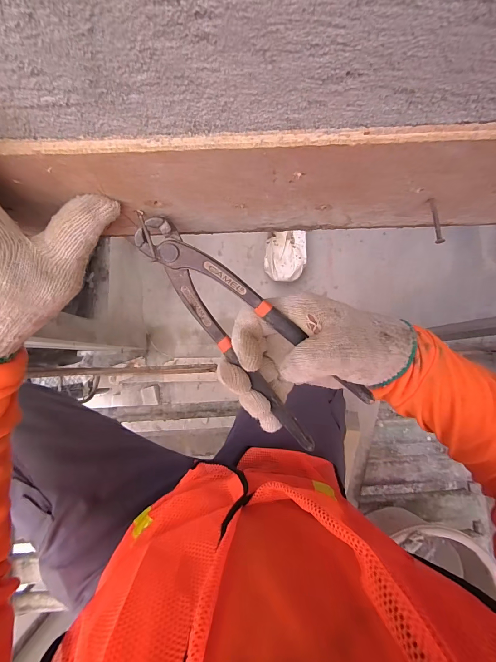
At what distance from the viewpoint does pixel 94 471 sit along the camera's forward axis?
18.25 inches

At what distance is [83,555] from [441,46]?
0.593 metres

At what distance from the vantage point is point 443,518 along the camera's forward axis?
76.6cm

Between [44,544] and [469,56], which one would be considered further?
[44,544]

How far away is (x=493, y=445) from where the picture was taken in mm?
265

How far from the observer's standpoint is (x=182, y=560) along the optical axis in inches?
10.58

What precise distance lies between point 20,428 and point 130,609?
35.0 centimetres

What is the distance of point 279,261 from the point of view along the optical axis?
2.488 metres

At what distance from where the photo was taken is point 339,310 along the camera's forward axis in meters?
0.241

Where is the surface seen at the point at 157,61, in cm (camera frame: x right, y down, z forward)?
(-3.5, -10.4, 12.3)

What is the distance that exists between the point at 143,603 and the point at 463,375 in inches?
11.81

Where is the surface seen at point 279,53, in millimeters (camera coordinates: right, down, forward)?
(12, -106, 121)

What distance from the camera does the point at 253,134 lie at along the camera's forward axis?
16.1 centimetres

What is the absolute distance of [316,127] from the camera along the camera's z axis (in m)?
0.160

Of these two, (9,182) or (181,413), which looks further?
(181,413)

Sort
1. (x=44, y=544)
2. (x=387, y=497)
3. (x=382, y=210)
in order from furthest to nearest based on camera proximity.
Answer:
1. (x=387, y=497)
2. (x=44, y=544)
3. (x=382, y=210)

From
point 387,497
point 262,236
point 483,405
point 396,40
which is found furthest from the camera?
point 262,236

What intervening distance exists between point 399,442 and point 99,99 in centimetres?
88.3

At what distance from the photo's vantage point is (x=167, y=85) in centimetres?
13.4

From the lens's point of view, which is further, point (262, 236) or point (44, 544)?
point (262, 236)

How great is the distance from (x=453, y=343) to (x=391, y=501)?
0.588m

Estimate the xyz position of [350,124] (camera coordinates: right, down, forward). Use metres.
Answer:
(0.051, -0.104, 0.159)

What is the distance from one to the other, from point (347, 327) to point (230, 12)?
178 mm
